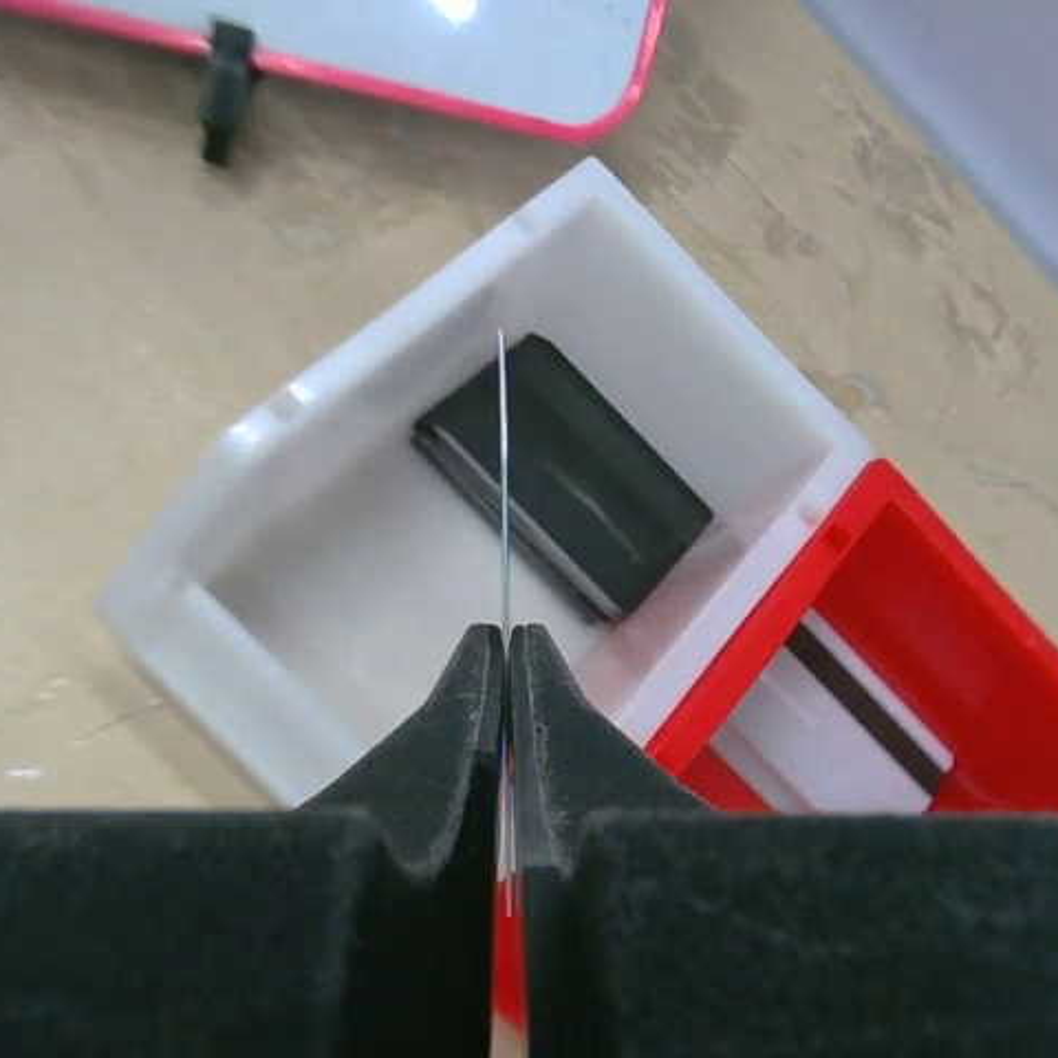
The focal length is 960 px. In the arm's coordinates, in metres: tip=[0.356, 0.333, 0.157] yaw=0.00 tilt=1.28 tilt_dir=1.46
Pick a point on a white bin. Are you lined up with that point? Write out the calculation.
White bin: pixel (300, 589)
Going straight down, the gripper lands at: (339, 764)
Gap right in the image ≈ -0.015 m
Gap up in the image ≈ 0.050 m
Image right, in the arm's axes = (cos(yaw), sin(yaw)) = (cos(0.00), sin(0.00)) = (1.000, 0.000)
Image up, in the arm's axes = (-sin(yaw), cos(yaw)) = (0.000, 1.000)
Move = gap right * image right + gap up * image up = -0.015 * (1.000, 0.000) + 0.050 * (0.000, 1.000) = (-0.015, 0.050) m
Target = tip + move = (0.356, 0.333) + (-0.015, 0.050) = (0.341, 0.383) m
Distance to move = sqrt((-0.015)^2 + 0.050^2) = 0.052 m
Lined up (within 0.02 m)? 0.052 >= 0.02, so no
